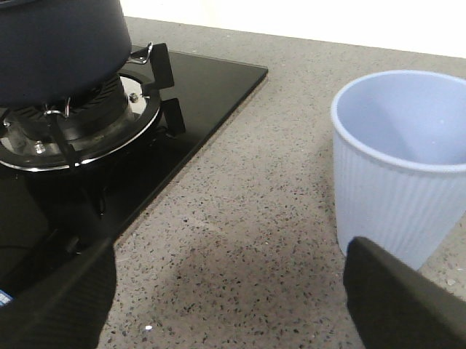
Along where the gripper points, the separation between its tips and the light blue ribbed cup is 0.107 m.
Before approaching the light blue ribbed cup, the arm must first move 0.097 m right and 0.023 m up.
